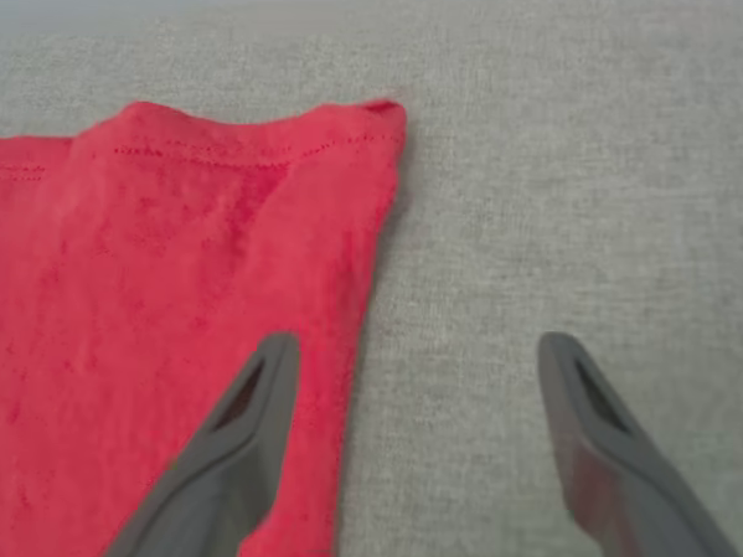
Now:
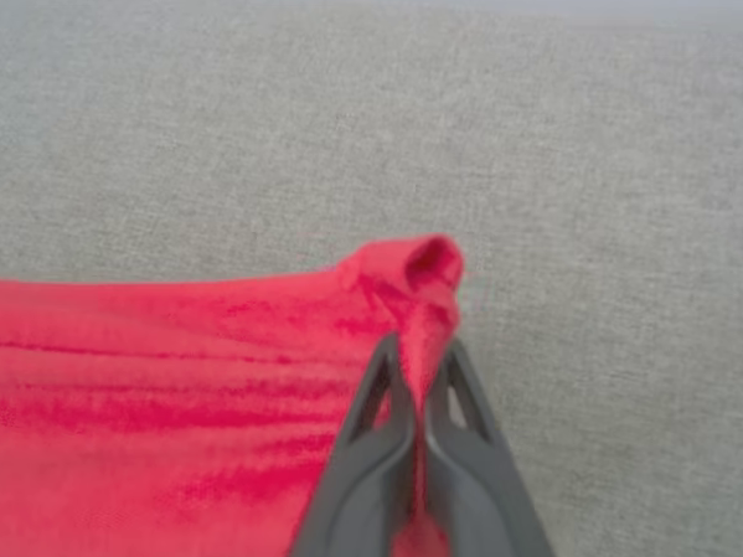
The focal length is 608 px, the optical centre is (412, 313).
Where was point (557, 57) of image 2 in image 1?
[440, 27]
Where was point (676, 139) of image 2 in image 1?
[600, 106]
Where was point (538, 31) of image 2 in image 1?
[416, 0]
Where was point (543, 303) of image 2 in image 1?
[446, 344]
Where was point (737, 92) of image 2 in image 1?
[669, 40]
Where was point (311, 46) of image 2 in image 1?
[140, 51]
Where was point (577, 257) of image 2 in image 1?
[486, 275]
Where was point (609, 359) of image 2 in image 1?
[545, 413]
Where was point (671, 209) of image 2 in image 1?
[605, 195]
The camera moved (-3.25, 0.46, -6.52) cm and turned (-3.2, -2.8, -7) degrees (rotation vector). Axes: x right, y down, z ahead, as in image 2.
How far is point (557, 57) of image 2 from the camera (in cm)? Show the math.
Same point in image 1: (440, 27)
Lens distortion: small
Without the rotation = (440, 27) rotated by (3.2, 2.8, 7) degrees = (509, -9)
Shift in y = -9 - 57 = -66 px
Pixels from centre = -9 - 313 = -322 px
Depth = (focal length × move down - pixels from centre × move ahead) / shift = (608 × 0.46 - (-322) × (-6.52)) / (-66) = (279.68 - 2099.44) / (-66) = -1819.76 / (-66) = 27.6 cm
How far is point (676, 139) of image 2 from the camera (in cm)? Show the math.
Same point in image 1: (600, 106)
Lens distortion: small
Without the rotation = (600, 106) rotated by (3.2, 2.8, 7) degrees = (664, 91)
Shift in y = 91 - 139 = -48 px
Pixels from centre = 91 - 313 = -222 px
Depth = (focal length × move down - pixels from centre × move ahead) / shift = (608 × 0.46 - (-222) × (-6.52)) / (-48) = (279.68 - 1447.44) / (-48) = -1167.76 / (-48) = 24.3 cm
